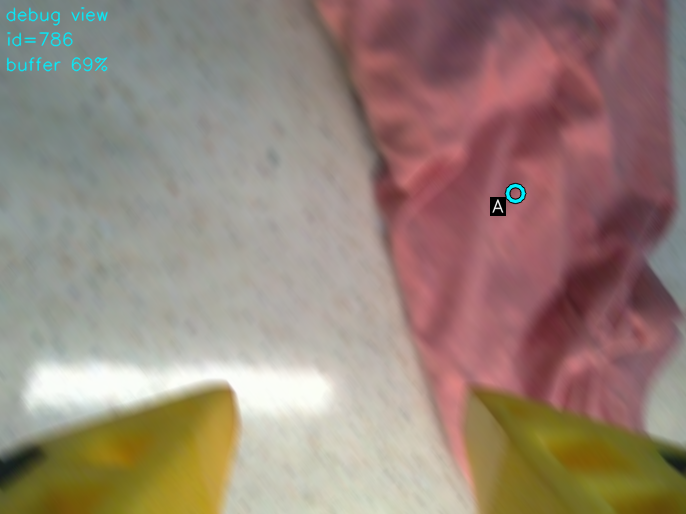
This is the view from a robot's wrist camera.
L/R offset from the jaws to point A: Right by 9 centimetres.
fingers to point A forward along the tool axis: 15 centimetres.
